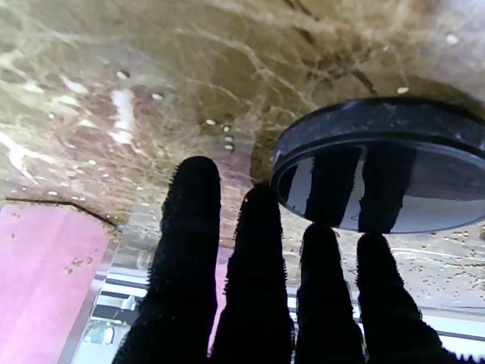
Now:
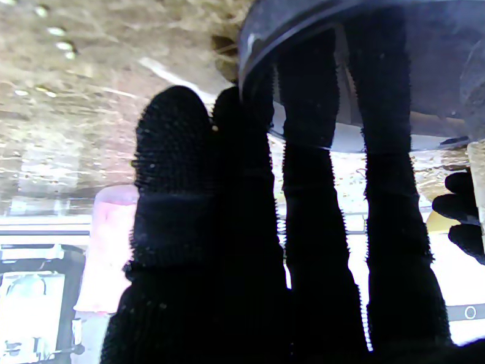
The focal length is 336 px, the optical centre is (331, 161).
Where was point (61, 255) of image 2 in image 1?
[132, 306]
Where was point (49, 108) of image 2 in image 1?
hidden
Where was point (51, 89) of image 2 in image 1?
hidden
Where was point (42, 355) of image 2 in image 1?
out of view
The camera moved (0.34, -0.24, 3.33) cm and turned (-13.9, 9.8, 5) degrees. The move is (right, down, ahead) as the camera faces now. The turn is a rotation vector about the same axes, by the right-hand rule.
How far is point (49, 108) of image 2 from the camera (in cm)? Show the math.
Same point in image 1: hidden, so can't triangulate
Depth ≈ 11.4 cm
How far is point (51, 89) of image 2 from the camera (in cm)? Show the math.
Same point in image 1: hidden, so can't triangulate
Depth ≈ 10.2 cm
